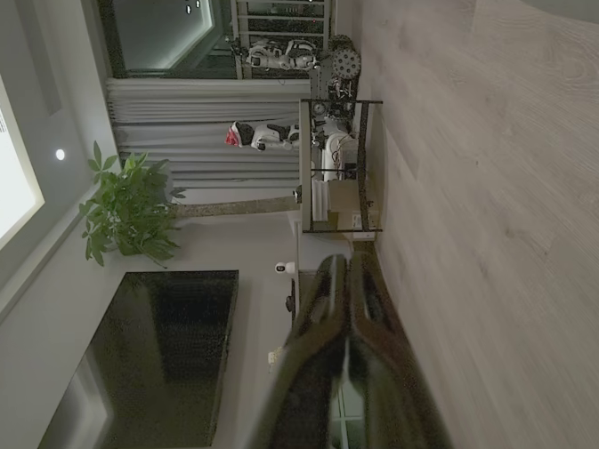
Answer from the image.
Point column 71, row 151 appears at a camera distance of 13 ft.
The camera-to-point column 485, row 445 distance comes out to 4 ft.
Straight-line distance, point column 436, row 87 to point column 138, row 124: 10 ft.
